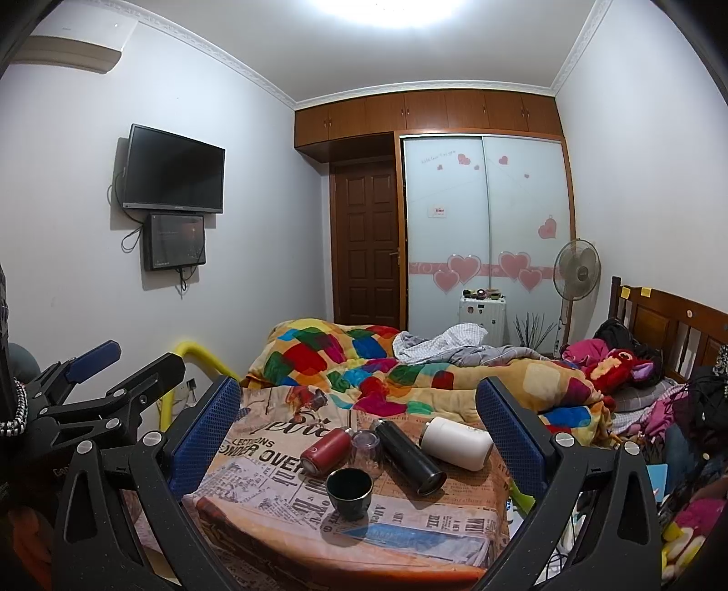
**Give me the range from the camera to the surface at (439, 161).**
Around 6.8 ft.

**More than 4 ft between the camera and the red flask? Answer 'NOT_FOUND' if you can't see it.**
No.

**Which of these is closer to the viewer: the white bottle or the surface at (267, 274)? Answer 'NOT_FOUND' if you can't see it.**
The white bottle.

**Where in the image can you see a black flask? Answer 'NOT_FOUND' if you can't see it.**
(410, 455)

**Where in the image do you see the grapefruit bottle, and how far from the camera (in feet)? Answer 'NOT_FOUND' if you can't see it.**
NOT_FOUND

